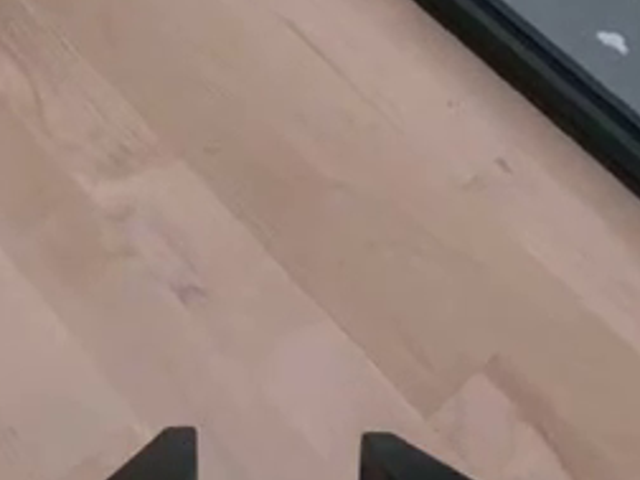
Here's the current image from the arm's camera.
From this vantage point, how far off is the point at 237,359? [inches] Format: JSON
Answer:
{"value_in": 14.1}
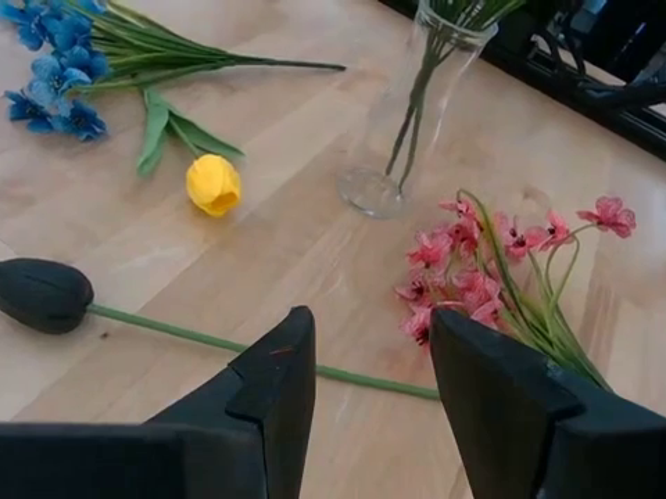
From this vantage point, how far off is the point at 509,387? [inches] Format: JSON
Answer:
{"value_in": 2.6}
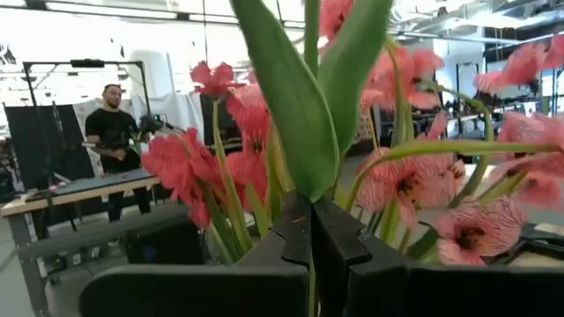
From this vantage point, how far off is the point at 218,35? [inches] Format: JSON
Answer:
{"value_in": 148.5}
